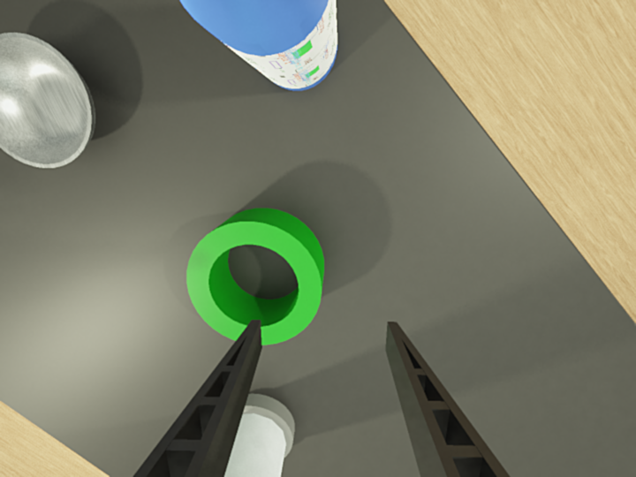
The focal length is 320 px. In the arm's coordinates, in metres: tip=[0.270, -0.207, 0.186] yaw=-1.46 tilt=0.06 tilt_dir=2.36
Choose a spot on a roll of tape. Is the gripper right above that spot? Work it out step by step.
Roll of tape: pixel (238, 303)
Going straight down, the gripper lands at: (333, 216)
Gap right in the picture ~ -0.087 m
Gap up in the picture ~ -0.080 m
Picture right, in the arm's axes = (cos(yaw), sin(yaw)) = (cos(-1.46), sin(-1.46)) = (0.111, -0.994)
Picture up, in the arm's axes = (-sin(yaw), cos(yaw)) = (0.994, 0.111)
Move = gap right * picture right + gap up * picture up = -0.087 * (0.111, -0.994) + (-0.080) * (0.994, 0.111) = (-0.089, 0.078) m
New position = tip + move = (0.270, -0.207) + (-0.089, 0.078) = (0.181, -0.129) m
Length of the move = sqrt((-0.089)**2 + 0.078**2) = 0.118 m
Lined up (within 0.02 m)? 0.118 >= 0.02, so no
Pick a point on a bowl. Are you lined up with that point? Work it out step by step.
Bowl: pixel (41, 103)
Going straight down, the gripper lands at: (333, 216)
Gap right in the picture ~ -0.250 m
Gap up in the picture ~ 0.095 m
Picture right, in the arm's axes = (cos(yaw), sin(yaw)) = (cos(-1.46), sin(-1.46)) = (0.111, -0.994)
Picture up, in the arm's axes = (-sin(yaw), cos(yaw)) = (0.994, 0.111)
Move = gap right * picture right + gap up * picture up = -0.250 * (0.111, -0.994) + 0.095 * (0.994, 0.111) = (0.067, 0.259) m
New position = tip + move = (0.270, -0.207) + (0.067, 0.259) = (0.337, 0.052) m
Length of the move = sqrt(0.067**2 + 0.259**2) = 0.268 m
Lined up (within 0.02 m)? 0.268 >= 0.02, so no
